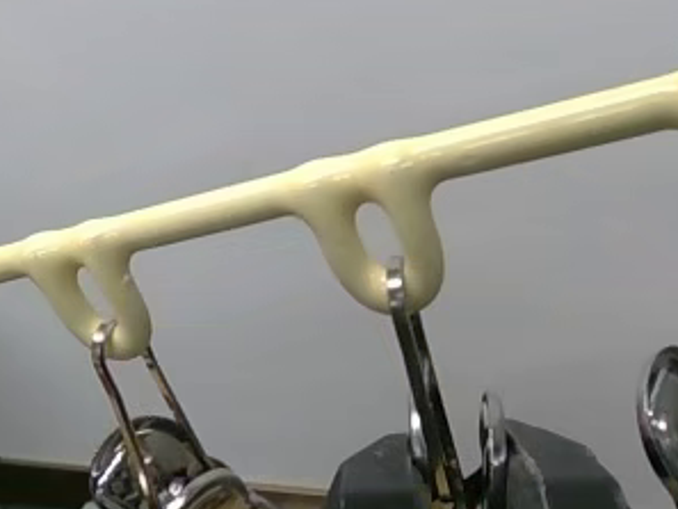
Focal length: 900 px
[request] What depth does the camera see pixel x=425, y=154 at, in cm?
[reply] 10.1
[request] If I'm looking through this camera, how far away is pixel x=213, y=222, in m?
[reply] 0.114
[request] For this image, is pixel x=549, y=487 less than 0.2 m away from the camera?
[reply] Yes
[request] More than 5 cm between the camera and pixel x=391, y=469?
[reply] Yes
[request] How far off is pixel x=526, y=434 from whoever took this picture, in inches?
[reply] 3.7
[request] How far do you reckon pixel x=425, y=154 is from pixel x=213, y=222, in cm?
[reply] 3.0
